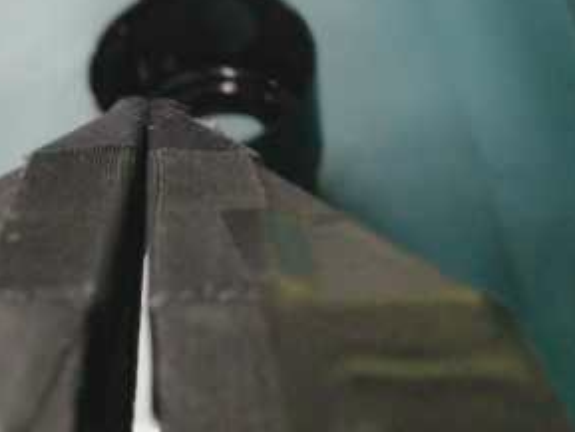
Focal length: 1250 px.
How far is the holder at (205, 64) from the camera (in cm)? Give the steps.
Physical size ≈ 7.2 cm
Edges: (111, 24), (319, 103)
Size in pixels = √((319 − 111)² + (103 − 24)²) = 222 px
Depth = focal length × physical size ÷ size in pixels = 1250 × 7.2 ÷ 222 = 40.5 cm
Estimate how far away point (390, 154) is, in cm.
44.9
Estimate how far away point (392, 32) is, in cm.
49.0
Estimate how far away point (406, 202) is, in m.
0.43
